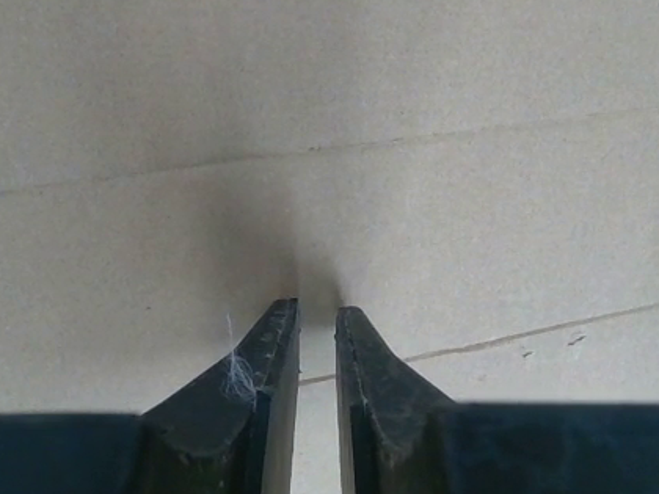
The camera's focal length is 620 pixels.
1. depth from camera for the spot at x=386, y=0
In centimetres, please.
12.9
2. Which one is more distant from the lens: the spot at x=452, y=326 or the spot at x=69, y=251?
spot at x=452, y=326
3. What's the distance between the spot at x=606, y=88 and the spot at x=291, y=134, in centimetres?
8.1
